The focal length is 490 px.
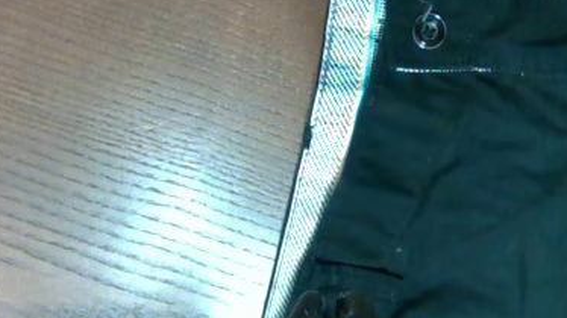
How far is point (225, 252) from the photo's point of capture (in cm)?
23.7

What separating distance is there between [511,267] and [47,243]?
8.68 inches

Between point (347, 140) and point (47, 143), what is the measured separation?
0.13 meters

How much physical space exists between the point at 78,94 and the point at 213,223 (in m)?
0.08

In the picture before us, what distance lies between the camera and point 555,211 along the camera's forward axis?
22.9cm

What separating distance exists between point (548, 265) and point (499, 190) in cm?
4.8

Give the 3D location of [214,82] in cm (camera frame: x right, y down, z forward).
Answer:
(-2.9, -3.4, 21.8)

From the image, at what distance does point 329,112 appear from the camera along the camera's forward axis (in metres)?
0.22

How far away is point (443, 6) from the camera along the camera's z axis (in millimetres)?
211

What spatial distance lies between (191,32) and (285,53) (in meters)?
0.04

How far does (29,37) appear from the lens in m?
0.21

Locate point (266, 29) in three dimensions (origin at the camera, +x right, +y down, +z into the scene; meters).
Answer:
(-0.007, -0.056, 0.212)

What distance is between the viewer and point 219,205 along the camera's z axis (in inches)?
9.12

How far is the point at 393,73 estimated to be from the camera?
0.22 m

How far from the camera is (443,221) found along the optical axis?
0.23 m

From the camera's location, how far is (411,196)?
0.748 feet

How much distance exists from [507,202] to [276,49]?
5.16 inches

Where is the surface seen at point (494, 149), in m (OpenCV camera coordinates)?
(0.100, -0.005, 0.224)
